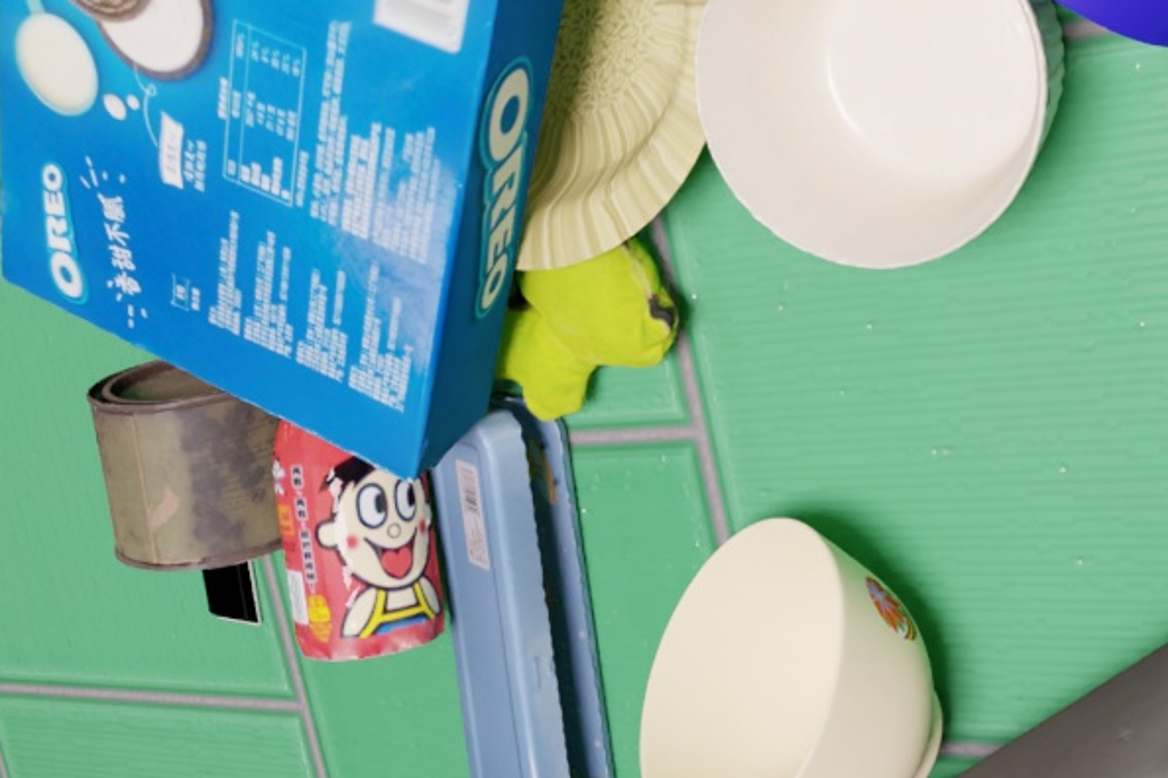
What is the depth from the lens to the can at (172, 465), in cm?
77.6
